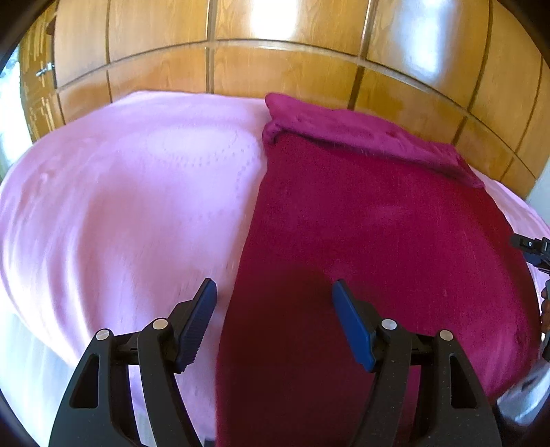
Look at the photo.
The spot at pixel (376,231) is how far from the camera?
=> 149 millimeters
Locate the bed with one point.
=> (112,193)
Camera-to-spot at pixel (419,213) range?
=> 168 millimeters
